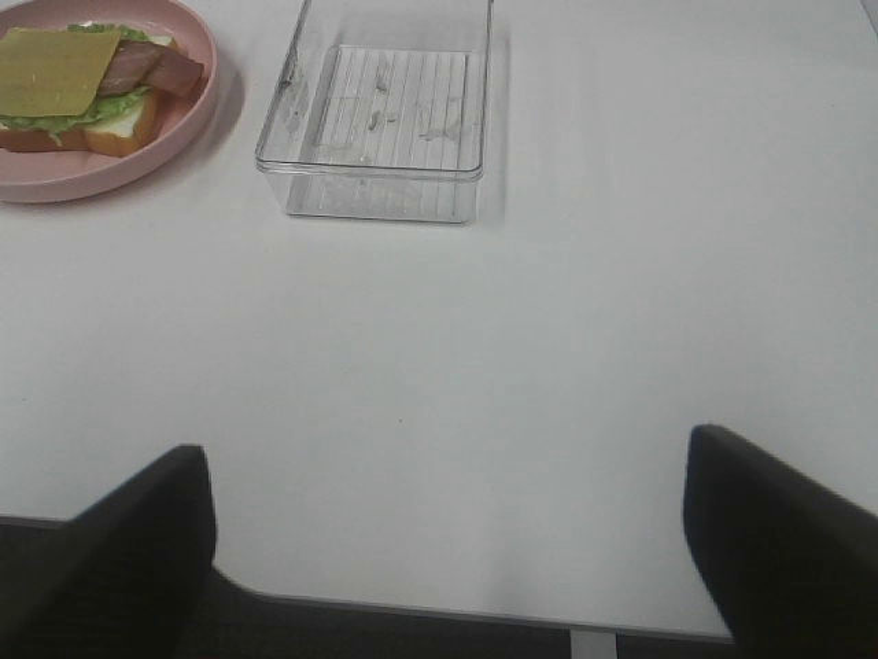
gripper lateral delta to the plate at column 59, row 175 (millimetres; use signs: + is right): -235
the plate depth (from camera) (millimetres): 443
